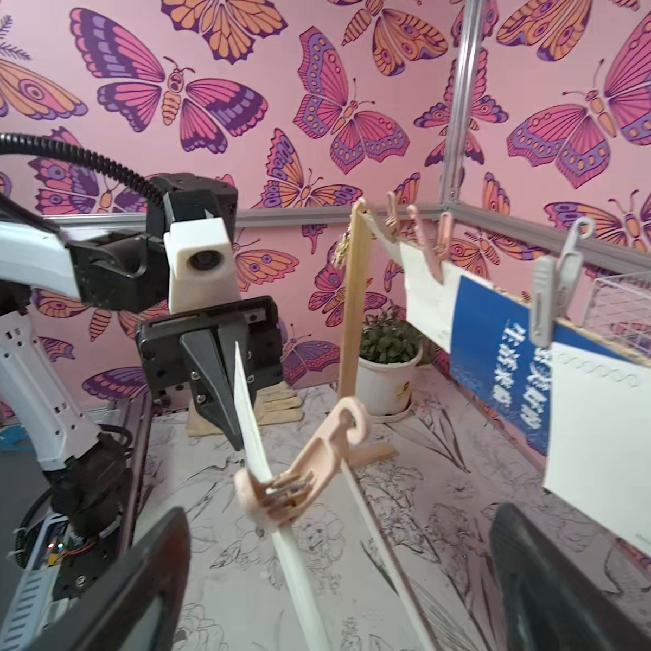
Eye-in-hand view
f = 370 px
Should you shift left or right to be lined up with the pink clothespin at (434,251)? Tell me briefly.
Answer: To reach the pink clothespin at (434,251), the hand has to go right.
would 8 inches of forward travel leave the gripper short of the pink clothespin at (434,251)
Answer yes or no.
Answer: yes
